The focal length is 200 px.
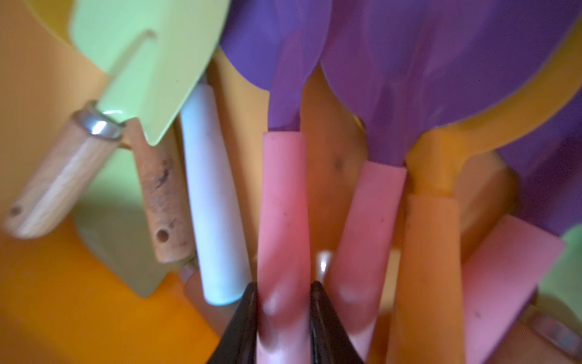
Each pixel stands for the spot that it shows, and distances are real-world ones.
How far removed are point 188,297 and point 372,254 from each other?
110 mm

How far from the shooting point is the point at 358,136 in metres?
0.095

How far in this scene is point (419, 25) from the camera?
0.234 ft

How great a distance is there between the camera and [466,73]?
0.071m

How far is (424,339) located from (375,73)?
87 millimetres

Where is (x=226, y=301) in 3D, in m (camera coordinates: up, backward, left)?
(-0.058, -0.102, 0.029)

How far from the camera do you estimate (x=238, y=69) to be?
93 mm

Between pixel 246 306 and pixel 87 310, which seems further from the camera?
pixel 87 310

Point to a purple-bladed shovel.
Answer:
[284, 194]

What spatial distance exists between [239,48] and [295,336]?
109 mm

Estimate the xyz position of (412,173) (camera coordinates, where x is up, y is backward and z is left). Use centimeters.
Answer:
(0.1, -7.9, -5.0)

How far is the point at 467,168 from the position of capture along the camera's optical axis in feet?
0.279

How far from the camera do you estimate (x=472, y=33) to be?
0.068 metres

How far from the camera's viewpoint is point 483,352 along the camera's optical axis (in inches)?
3.06

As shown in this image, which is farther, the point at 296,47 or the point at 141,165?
the point at 141,165

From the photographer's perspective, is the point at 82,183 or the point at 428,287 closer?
the point at 428,287

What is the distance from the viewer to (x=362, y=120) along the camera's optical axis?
0.274ft

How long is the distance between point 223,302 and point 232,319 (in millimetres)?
45
